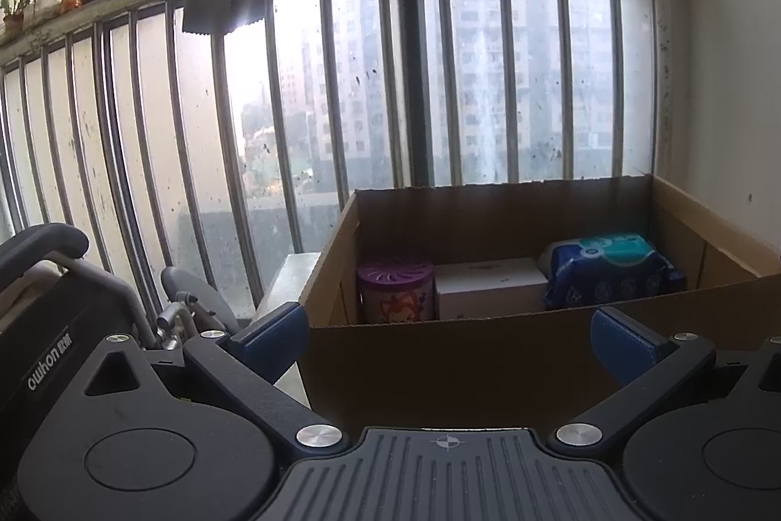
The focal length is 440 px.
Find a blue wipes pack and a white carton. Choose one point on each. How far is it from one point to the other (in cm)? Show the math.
Blue wipes pack: at (613, 269), depth ≈ 32.3 cm
White carton: at (490, 286), depth ≈ 33.7 cm
Difference in the image plane ≈ 9.7 cm
Depth difference = 33.7 − 32.3 = 1.4 cm
Straight-line distance = √(difference in the image plane² + depth difference²) = √(9.7² + 1.4²) = 9.8 cm
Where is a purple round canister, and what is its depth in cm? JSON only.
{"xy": [396, 292], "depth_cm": 32.4}
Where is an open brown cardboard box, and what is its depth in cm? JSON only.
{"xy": [543, 348], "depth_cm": 18.4}
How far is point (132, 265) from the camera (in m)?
0.85
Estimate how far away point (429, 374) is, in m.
0.18
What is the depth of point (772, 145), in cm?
60.5
